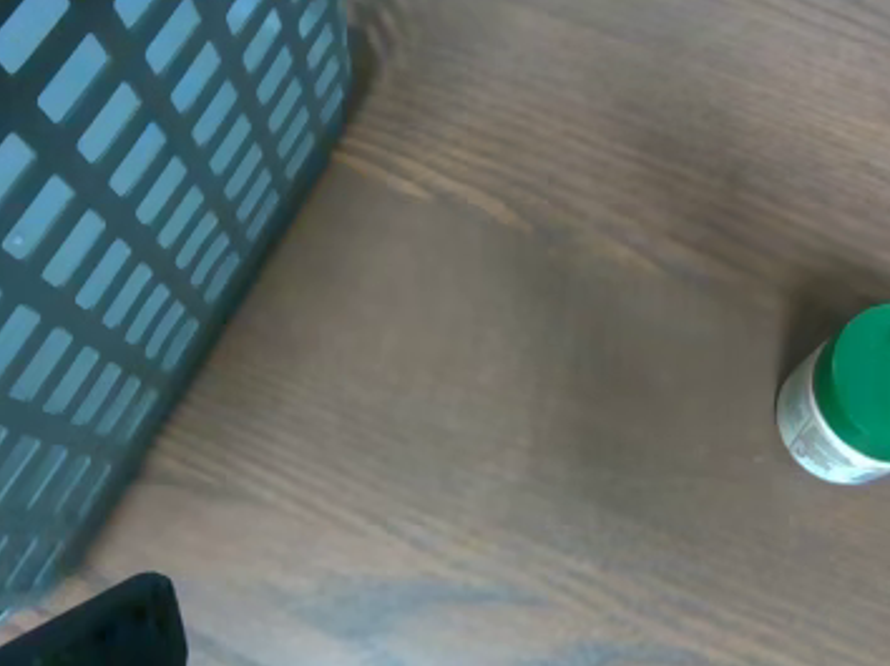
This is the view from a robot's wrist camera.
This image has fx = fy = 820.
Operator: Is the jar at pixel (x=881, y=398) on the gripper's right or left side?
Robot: Pretty sure it's right.
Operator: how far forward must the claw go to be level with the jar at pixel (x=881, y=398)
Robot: It's 223 mm.
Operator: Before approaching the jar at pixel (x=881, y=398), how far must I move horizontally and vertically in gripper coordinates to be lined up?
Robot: It's 136 mm to the right and 101 mm down.
